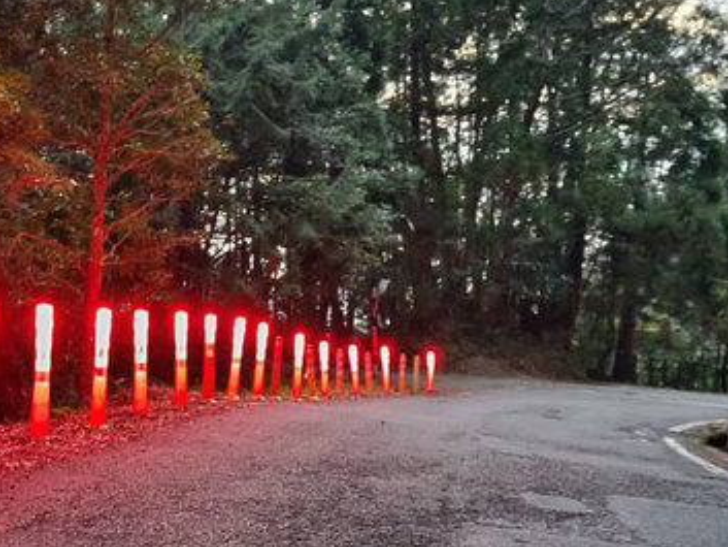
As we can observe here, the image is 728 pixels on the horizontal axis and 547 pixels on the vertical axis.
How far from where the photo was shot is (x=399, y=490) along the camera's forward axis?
727 centimetres

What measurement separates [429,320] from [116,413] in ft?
83.5

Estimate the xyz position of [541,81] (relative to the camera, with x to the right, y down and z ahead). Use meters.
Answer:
(6.00, -6.53, 38.24)

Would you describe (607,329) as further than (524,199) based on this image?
Yes

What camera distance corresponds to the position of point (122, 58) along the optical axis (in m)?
15.6

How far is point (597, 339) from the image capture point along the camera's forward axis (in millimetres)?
45852

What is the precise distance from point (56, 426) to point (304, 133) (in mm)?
16301

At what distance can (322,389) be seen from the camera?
1955 centimetres

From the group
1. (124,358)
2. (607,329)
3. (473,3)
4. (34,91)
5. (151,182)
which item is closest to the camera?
(34,91)

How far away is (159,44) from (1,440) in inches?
328

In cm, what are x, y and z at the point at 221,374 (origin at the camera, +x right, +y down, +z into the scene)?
(-353, 249, 2750)

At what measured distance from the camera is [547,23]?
38.2 m

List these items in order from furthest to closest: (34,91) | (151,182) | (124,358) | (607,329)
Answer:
1. (607,329)
2. (124,358)
3. (151,182)
4. (34,91)

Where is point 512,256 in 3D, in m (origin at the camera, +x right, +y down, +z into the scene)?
(5.10, -0.59, 39.05)

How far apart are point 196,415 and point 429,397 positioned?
9868mm

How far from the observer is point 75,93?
15.6 metres

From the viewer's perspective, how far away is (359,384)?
80.5ft

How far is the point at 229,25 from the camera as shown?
24.0 m

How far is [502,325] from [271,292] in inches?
625

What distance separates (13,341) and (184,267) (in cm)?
625

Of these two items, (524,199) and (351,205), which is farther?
(524,199)

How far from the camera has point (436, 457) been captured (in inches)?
362

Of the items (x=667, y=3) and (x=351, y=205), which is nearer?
(x=351, y=205)
